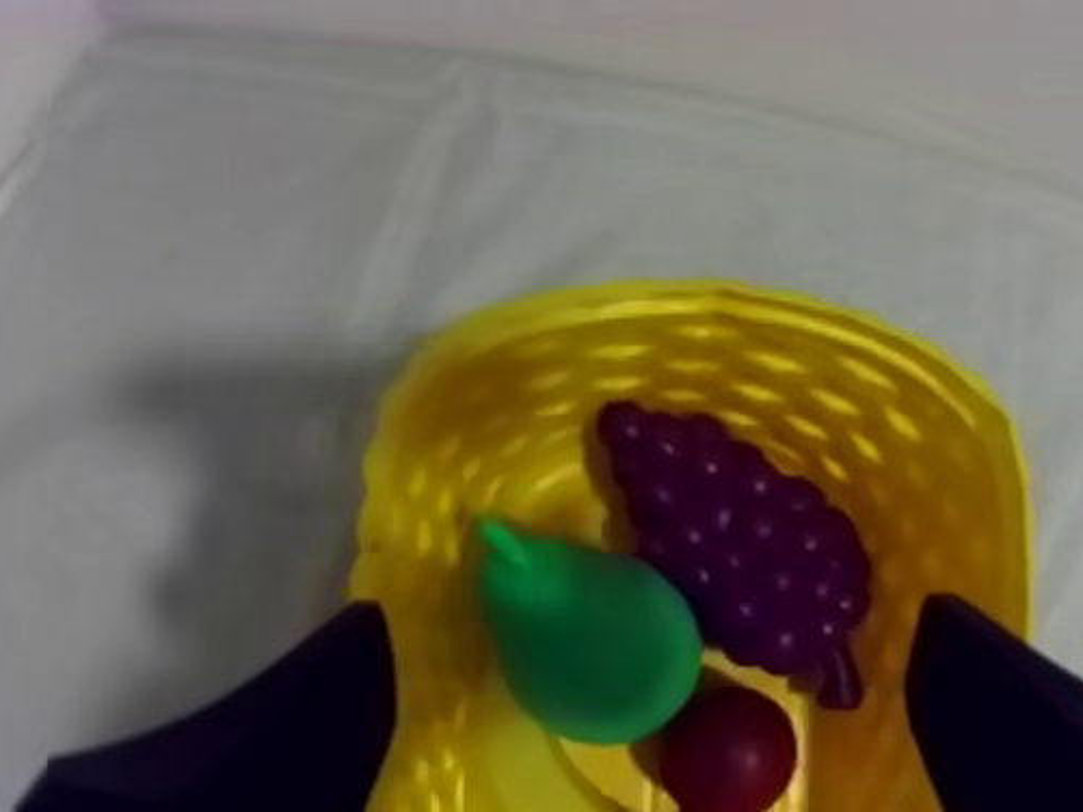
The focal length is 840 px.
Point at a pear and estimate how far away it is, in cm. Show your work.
Position in the image: (586, 635)
Opposite edges: (484, 616), (697, 675)
Size in the image = √((697 - 484)² + (675 - 616)²) = 221 px
Real size ≈ 7.4 cm
Depth = focal length × real size / size in the image = 840 × 7.4 / 221 = 28.1 cm
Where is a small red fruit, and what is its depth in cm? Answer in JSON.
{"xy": [727, 743], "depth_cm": 25.9}
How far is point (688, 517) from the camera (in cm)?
29.5
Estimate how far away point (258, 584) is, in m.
0.32
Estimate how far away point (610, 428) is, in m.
0.30
